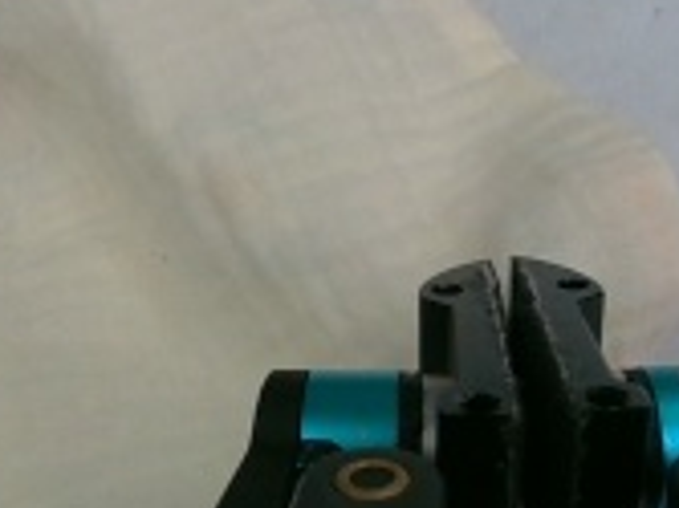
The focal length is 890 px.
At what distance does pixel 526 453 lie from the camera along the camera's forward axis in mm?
90

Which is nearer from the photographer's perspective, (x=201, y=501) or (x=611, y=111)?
(x=201, y=501)

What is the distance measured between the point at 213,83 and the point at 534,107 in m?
0.057

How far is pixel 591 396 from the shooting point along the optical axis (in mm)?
77

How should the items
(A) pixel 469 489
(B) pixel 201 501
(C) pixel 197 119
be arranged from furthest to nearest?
(C) pixel 197 119, (B) pixel 201 501, (A) pixel 469 489

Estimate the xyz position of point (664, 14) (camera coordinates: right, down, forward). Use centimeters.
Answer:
(6.7, -4.9, 17.9)

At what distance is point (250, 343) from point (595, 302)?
0.231 feet

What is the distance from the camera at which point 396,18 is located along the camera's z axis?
0.538 ft

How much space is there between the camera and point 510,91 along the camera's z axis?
0.533 feet

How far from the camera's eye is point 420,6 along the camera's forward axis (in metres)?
0.167

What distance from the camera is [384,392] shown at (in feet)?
0.280

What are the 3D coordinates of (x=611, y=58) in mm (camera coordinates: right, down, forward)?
(55, -39, 175)

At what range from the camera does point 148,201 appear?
0.530 feet

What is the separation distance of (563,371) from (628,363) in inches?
2.15

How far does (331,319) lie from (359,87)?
0.041 metres

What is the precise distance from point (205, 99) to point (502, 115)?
0.052 meters

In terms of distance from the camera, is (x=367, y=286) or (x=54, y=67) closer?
(x=367, y=286)

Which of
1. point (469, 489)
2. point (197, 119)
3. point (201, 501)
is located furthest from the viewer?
point (197, 119)

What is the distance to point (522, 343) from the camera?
0.314ft

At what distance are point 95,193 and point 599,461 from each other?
12.0cm

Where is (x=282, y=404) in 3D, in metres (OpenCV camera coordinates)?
(-0.005, 0.015, 0.086)

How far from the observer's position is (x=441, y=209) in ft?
0.478
